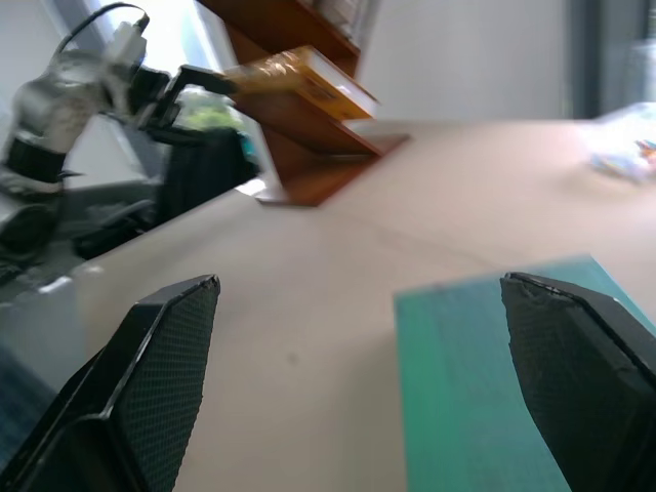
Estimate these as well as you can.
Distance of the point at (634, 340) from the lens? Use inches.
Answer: 2.6in.
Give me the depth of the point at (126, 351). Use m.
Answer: 0.066m.
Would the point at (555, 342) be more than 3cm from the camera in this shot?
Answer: Yes.
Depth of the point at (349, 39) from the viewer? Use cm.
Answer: 63.3cm.
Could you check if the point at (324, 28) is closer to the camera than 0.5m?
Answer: No.
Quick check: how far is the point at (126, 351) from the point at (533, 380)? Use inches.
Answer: 3.1in.
